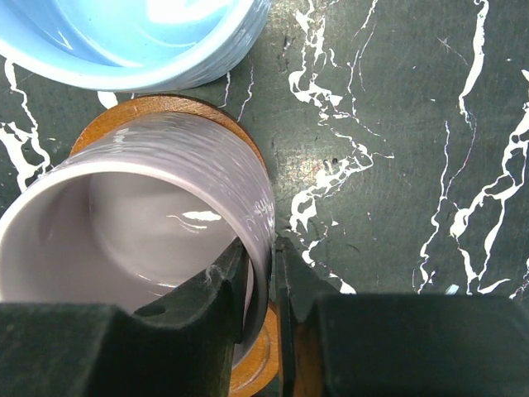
hey, quick one: if someone slid the light blue cup at 140,45 over to the brown wooden coaster at 255,371, would it be getting closer to the camera or farther from it?
A. farther B. closer
A
What horizontal direction, left or right, takes the brown wooden coaster at 255,371 to the light blue cup at 140,45 in this picture?
A. right B. left
B
To get the brown wooden coaster at 255,371 onto the light blue cup at 140,45, is the required image direction down or up?
A. down B. up
B
